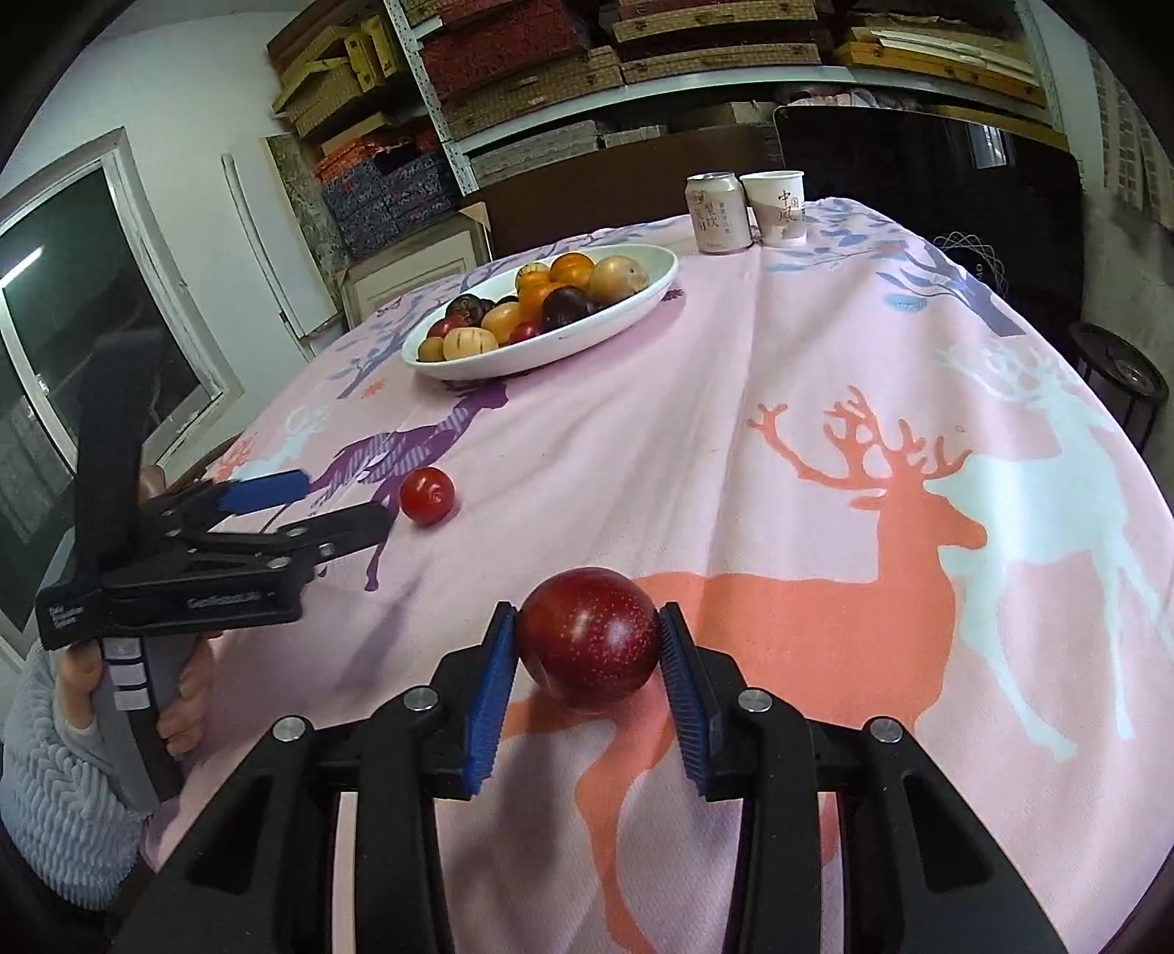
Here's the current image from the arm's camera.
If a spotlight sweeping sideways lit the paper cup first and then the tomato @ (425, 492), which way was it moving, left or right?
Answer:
left
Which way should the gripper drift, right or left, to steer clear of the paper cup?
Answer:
left
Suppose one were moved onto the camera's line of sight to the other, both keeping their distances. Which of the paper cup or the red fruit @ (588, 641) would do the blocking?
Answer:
the red fruit
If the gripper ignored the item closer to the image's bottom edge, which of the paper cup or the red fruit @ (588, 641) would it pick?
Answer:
the paper cup
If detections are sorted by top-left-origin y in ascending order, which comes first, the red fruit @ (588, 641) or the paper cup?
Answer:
the paper cup
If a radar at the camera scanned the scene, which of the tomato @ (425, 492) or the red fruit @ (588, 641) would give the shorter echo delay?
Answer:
the red fruit
